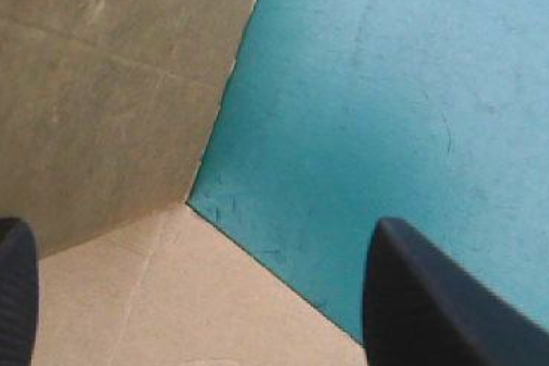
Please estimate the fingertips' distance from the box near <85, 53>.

About 4.2 cm

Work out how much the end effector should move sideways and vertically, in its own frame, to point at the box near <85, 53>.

1.9 cm to the left, 3.2 cm up

